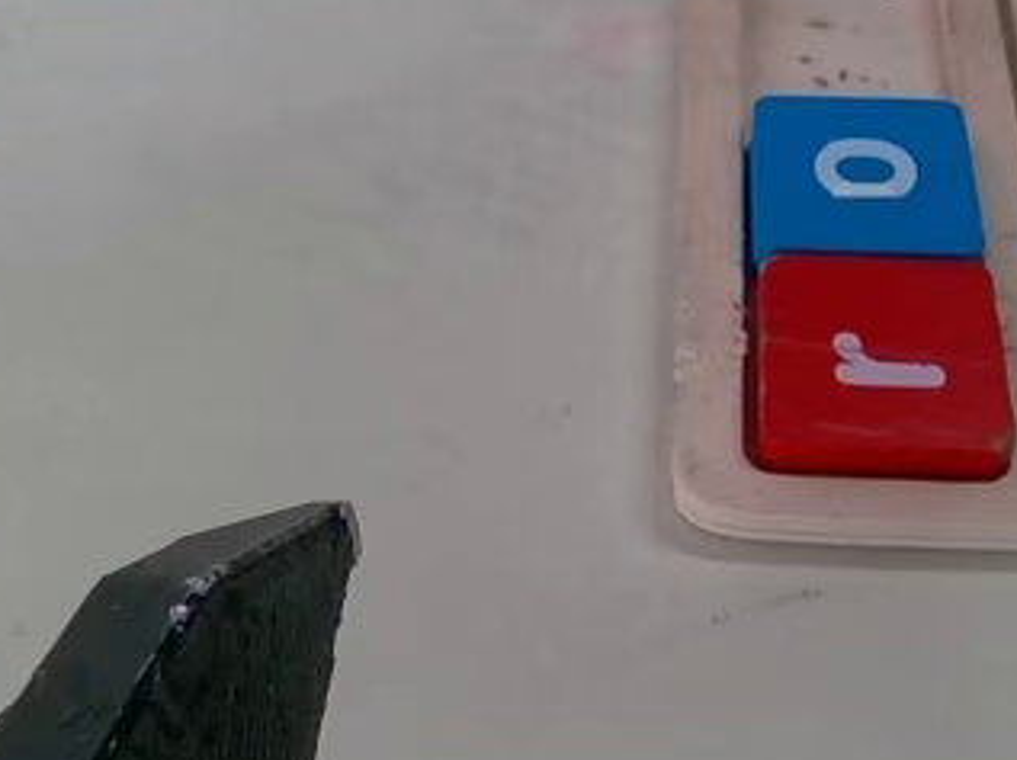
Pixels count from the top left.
**With the gripper fingers opening to 70mm, is the red block at (x=877, y=360) too wide to fit between them?**
No.

**what's the camera-frame offset from the red block at (x=877, y=360) to the blue block at (x=848, y=174) (left/right, up/down, forward/back)? (in mm)**
Left by 1mm, up by 27mm, forward by 17mm.

**The blue block at (x=848, y=174) wider than 67mm?**
No.

